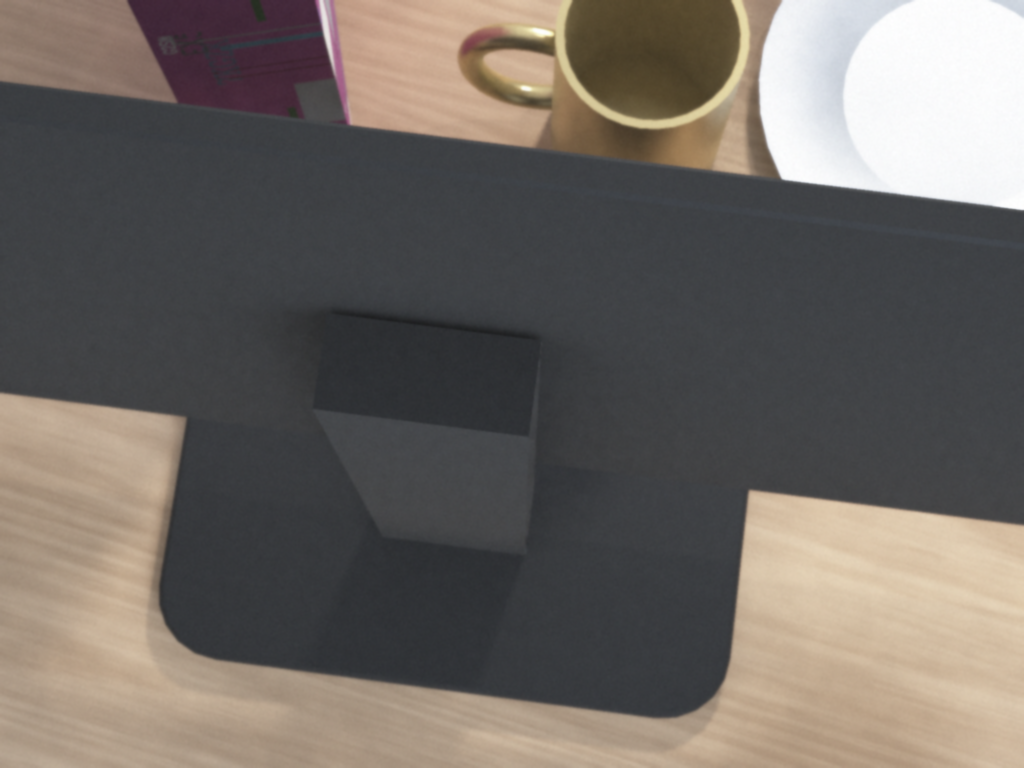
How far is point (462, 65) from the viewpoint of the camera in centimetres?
75.7

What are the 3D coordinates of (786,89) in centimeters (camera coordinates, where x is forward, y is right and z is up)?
(80.5, 11.0, 11.8)

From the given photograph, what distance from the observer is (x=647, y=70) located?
816 mm

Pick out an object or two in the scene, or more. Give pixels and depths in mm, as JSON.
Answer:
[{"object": "mug", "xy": [626, 75], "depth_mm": 815}]

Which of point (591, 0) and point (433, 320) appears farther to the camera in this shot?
point (591, 0)

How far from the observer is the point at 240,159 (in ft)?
1.293

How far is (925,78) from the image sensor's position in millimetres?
815

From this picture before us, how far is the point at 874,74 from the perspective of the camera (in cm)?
81.5

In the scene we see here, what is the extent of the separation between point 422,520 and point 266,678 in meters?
0.112

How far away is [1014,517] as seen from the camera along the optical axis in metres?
0.697

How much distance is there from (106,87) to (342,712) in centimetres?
27.0

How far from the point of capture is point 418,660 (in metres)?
0.764

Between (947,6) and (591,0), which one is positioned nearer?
(591,0)

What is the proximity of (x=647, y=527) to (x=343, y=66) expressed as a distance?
22.5 cm

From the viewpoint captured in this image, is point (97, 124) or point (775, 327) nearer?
point (97, 124)

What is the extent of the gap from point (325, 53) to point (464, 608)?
0.217 m

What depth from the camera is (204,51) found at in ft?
2.215

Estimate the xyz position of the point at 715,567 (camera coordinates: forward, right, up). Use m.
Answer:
(0.771, 0.078, -0.070)
